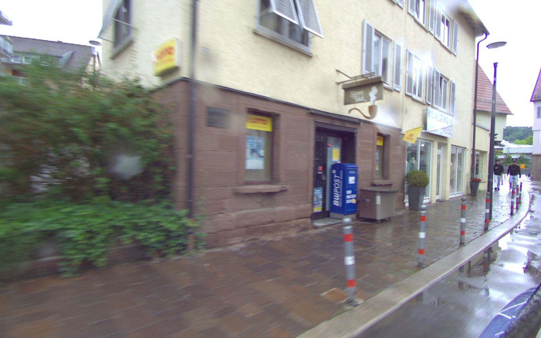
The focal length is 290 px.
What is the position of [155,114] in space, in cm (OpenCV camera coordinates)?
(-178, -82, 455)

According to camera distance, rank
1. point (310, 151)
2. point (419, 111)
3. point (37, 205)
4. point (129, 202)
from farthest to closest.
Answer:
point (419, 111) → point (310, 151) → point (129, 202) → point (37, 205)

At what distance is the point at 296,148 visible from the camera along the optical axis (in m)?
6.16

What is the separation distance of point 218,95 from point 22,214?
9.66 feet

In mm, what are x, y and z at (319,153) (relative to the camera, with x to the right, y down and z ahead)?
(1292, -387, 7691)

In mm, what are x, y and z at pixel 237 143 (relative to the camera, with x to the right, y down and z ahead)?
(-583, -433, 5124)

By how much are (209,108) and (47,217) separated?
2.55 m

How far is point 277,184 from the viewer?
5.86m

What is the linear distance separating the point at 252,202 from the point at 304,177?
1.50 metres

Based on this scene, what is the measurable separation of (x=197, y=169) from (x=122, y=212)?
1.22 metres

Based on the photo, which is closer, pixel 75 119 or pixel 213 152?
pixel 75 119

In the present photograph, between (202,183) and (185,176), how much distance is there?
1.02 ft

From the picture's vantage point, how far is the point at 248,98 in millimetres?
5264

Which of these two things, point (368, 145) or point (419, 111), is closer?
point (368, 145)

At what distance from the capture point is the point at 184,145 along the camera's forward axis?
4452 mm

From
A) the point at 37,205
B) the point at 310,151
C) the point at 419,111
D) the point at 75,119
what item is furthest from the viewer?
the point at 419,111

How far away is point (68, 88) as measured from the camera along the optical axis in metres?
4.49

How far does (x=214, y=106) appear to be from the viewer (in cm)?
478

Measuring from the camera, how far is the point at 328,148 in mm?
7604

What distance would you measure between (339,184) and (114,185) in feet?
16.3

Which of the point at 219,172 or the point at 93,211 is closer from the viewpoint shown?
the point at 93,211

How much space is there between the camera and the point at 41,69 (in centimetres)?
423

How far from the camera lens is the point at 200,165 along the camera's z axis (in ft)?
15.3
